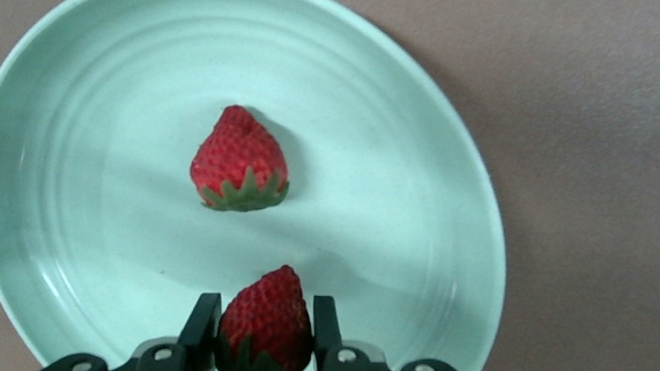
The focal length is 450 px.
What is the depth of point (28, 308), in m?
0.191
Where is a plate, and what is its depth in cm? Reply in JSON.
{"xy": [101, 244], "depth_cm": 19.1}
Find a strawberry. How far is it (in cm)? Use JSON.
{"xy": [265, 339], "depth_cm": 13.2}
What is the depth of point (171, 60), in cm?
15.6
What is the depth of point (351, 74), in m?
0.140
